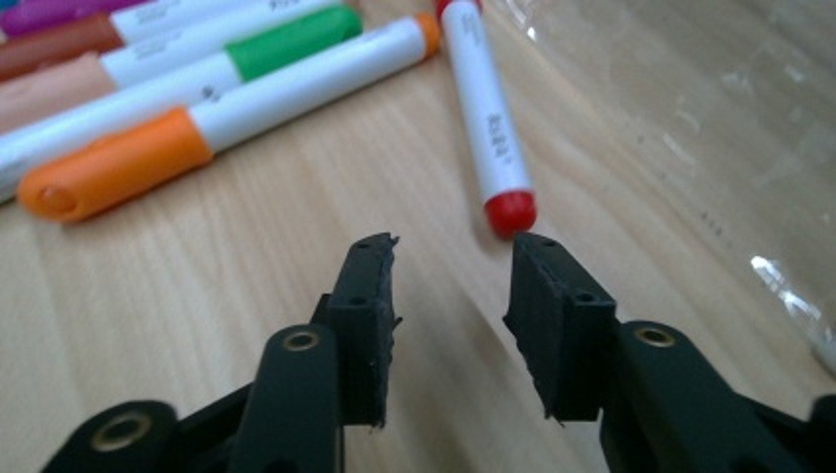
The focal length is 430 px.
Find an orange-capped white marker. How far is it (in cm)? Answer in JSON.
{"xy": [87, 182], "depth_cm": 11.5}
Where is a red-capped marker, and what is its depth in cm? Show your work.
Location: (505, 190)
Edge pixels: (466, 121), (507, 111)
Apparent size = √((507 − 466)² + (121 − 111)²) = 42 px
Real size ≈ 1.3 cm
Distance from the camera = focal length × real size / apparent size = 430 × 1.3 / 42 = 13.3 cm
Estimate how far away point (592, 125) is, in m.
0.153
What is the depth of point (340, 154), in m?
0.139
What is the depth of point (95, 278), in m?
0.116
